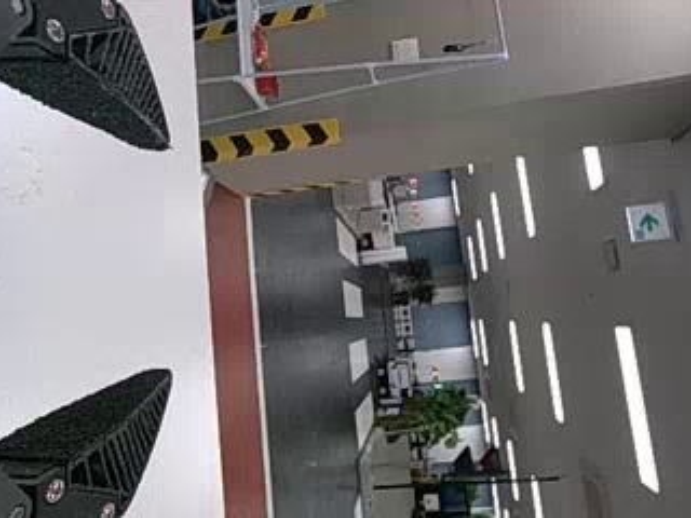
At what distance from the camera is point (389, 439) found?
28.912 feet

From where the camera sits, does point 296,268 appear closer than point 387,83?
No

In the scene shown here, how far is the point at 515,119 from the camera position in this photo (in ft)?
7.540

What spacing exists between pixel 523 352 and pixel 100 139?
27.366ft

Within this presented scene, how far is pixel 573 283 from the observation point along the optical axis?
4962mm

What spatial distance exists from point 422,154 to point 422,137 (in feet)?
0.868

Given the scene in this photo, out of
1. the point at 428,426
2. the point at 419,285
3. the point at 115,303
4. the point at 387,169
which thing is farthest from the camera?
the point at 419,285

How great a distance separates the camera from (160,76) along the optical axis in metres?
0.611

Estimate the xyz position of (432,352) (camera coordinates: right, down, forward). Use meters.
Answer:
(1.965, 2.106, 10.496)

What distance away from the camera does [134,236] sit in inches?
20.01

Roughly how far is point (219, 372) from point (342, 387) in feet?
11.377

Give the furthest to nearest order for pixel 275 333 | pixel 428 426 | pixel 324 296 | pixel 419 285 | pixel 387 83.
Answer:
pixel 419 285, pixel 428 426, pixel 324 296, pixel 275 333, pixel 387 83

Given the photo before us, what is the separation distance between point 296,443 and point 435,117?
112.00 inches

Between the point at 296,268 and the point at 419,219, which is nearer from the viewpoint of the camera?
the point at 296,268

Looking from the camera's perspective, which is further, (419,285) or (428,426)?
(419,285)

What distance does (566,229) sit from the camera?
4919mm

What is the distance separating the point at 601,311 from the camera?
4.213 metres

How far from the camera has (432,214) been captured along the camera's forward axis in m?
11.270

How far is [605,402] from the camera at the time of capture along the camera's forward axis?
14.445 ft

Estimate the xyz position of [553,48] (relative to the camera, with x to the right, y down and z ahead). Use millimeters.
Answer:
(953, -963, 2109)

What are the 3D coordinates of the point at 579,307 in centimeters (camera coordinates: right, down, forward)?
(244.5, 50.7, 483.5)

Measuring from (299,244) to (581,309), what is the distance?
9.680 ft

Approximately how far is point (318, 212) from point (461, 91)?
3751 mm
